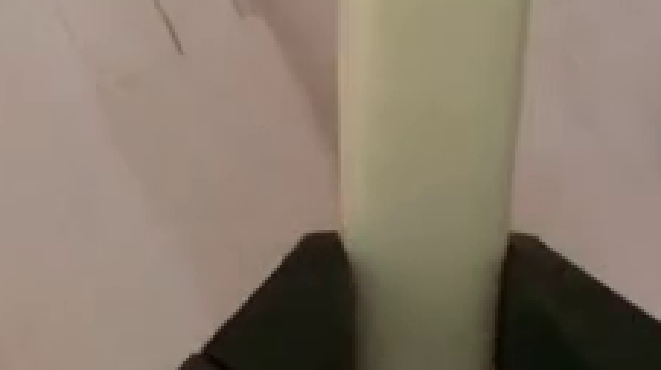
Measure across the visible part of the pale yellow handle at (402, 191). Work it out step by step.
Real size ≈ 1.8 cm
Endpoints: (341, 188), (510, 198)
Size in pixels = √((510 - 341)² + (198 - 188)²) = 169 px
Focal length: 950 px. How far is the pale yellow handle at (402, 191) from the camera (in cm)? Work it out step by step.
Depth = focal length × real size / size in pixels = 950 × 1.8 / 169 = 10.1 cm
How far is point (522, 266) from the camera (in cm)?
9.4
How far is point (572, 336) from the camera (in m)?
0.077
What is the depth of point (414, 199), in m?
0.097
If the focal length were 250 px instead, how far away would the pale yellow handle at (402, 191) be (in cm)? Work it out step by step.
Depth = focal length × real size / size in pixels = 250 × 1.8 / 169 = 2.7 cm
